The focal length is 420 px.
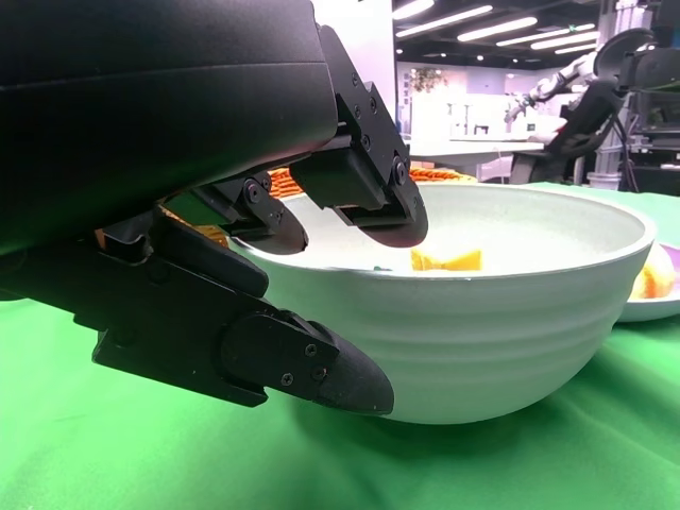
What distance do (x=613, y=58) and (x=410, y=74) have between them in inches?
161.03

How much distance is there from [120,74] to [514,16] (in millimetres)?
6304

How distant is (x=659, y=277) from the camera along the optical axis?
0.290 metres

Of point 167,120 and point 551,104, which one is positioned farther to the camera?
point 551,104

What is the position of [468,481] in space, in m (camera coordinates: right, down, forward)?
(0.049, 0.092, 0.168)

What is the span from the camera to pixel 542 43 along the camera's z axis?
5.198 meters

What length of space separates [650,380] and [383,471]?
0.156 m

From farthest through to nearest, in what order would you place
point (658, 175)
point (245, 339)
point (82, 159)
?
point (658, 175) → point (245, 339) → point (82, 159)

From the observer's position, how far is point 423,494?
0.163 metres

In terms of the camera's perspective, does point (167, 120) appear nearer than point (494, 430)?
Yes

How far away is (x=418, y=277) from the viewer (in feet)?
0.462

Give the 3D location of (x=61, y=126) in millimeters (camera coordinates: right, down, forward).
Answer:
(-41, -19, 59)

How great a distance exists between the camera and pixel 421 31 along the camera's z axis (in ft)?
17.825

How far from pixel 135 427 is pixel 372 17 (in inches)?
59.47

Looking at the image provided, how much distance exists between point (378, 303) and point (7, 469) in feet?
0.592

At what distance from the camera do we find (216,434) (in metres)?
0.199

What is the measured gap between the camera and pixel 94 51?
6.1 centimetres

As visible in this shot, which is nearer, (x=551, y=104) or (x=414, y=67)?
(x=551, y=104)

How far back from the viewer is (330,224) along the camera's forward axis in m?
0.332

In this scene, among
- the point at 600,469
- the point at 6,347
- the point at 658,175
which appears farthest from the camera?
the point at 658,175

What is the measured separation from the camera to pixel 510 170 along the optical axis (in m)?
2.030

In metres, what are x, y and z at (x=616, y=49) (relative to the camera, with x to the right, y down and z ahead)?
(1.185, -0.910, 1.805)

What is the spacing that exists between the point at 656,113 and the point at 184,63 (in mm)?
3736
